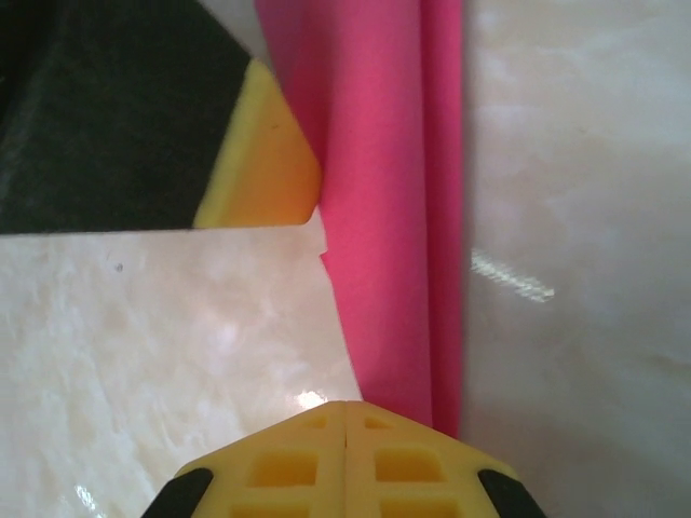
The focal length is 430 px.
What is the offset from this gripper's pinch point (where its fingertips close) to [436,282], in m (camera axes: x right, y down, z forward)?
(0.022, -0.031, 0.013)

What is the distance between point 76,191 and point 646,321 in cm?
11.0

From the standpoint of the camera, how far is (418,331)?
10.3 centimetres

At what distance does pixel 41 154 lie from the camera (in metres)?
0.063

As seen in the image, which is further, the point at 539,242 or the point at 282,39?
the point at 282,39

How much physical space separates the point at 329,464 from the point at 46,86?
0.070m

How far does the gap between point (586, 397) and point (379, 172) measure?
69 mm

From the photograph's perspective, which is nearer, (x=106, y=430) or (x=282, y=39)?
(x=282, y=39)

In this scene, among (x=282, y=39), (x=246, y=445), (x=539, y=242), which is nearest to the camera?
(x=246, y=445)

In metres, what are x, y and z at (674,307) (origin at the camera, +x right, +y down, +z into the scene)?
(0.067, 0.009, 0.086)

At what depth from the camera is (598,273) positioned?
93 millimetres

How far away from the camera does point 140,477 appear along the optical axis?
164 mm

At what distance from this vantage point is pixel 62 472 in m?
0.191

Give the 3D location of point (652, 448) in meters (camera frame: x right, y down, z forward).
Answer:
(0.063, 0.038, 0.086)

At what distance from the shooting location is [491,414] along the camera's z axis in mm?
102

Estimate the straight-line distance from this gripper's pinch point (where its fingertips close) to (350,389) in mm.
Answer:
28

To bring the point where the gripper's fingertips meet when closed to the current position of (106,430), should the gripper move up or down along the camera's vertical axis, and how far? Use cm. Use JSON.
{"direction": "down", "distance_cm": 3.5}

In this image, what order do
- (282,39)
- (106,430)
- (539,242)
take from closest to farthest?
(539,242) < (282,39) < (106,430)

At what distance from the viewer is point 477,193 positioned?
0.107 m

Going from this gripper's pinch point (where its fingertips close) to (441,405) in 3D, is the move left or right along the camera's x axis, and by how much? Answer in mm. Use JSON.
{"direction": "right", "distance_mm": 23}

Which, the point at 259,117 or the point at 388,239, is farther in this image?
the point at 388,239

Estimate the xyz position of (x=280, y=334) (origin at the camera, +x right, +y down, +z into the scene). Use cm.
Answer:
(-2.1, 2.2, 13.5)

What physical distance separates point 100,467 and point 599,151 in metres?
0.212

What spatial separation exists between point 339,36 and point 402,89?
0.029m

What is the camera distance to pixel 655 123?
9.0cm

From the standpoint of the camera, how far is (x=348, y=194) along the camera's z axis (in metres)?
0.110

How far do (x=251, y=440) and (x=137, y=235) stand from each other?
133mm
